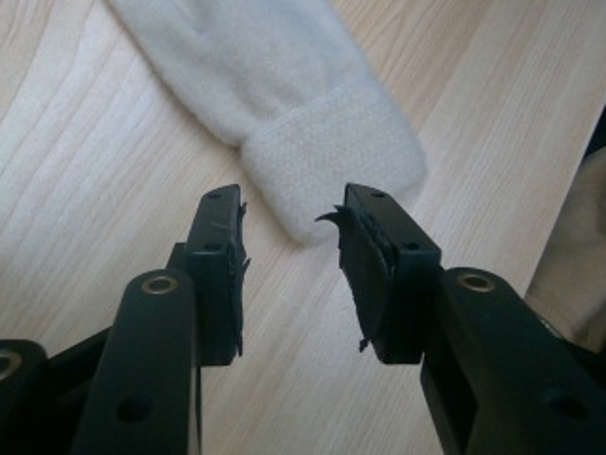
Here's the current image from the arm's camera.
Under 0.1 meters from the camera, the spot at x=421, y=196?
nope

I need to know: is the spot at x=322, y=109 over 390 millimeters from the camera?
nope

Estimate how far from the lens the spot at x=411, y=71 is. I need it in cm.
Depth: 21.5 centimeters.

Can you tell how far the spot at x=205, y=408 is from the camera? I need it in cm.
I'd estimate 16.1 centimeters.

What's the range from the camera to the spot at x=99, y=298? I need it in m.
0.159 meters or so.

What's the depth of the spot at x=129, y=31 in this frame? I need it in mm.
Close to 183 millimeters.

